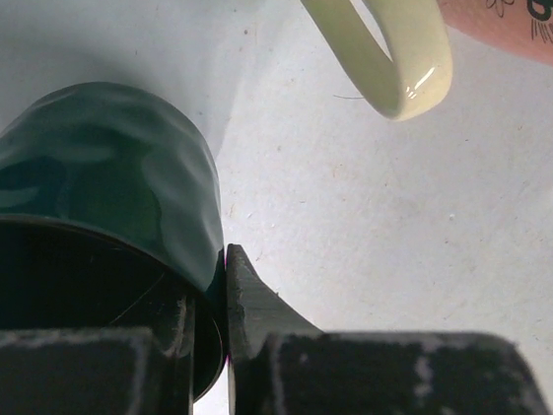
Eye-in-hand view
Input: I'm trying to figure out if pixel column 389, row 139 or pixel column 7, row 221 is closer to the camera. Which?
Output: pixel column 7, row 221
Input: Does the gap between the lens and the dark teal cup near column 79, row 212 exceed 0.04 m? Reply YES or NO.
Output: YES
Input: Quick one: pixel column 5, row 236 or pixel column 245, row 188, which is farther out from the camera?
Output: pixel column 245, row 188
Input: Out of pixel column 65, row 307 and pixel column 403, row 233, which one is the farther away?
Output: pixel column 403, row 233
Input: From this vantage point, how far off is pixel column 23, row 155? No need to be exact.
Output: about 0.10 m
Input: Measure pixel column 5, row 236 to the dark teal cup near column 79, row 212, straight line. No need to be exact.
Output: about 0.07 m
Input: Find the distance between pixel column 65, row 307 and pixel column 403, row 233. No need to be exact.
Output: about 0.17 m
Input: Estimate the real-world distance between pixel column 245, row 188 and pixel column 23, row 155. No need to be exact.
Output: about 0.11 m
